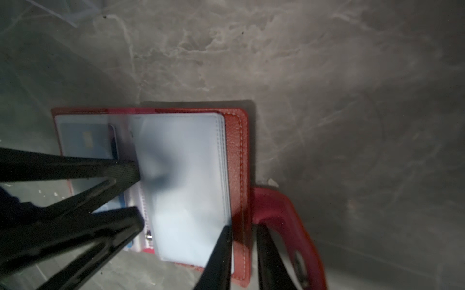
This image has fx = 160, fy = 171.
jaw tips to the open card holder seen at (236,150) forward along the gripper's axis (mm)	16
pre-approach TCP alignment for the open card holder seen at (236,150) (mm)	left 2, then up 43
